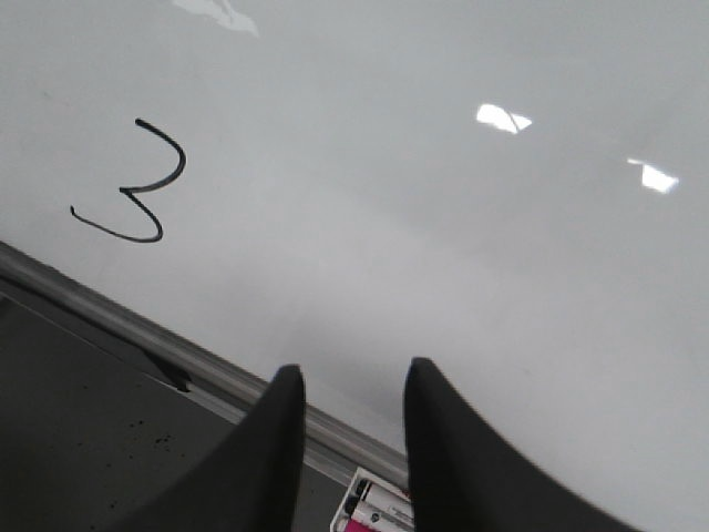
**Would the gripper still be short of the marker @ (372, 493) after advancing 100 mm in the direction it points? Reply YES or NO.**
YES

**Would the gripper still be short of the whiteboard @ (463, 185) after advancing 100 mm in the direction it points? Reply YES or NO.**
YES

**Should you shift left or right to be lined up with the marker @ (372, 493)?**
right

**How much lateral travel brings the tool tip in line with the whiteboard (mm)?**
right by 51

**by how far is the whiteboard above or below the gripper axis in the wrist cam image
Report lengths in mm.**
up by 12

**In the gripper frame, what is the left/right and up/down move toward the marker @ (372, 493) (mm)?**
right by 14 and down by 269

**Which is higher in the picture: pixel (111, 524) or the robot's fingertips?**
the robot's fingertips

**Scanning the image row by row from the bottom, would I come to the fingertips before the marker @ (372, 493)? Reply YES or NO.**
NO

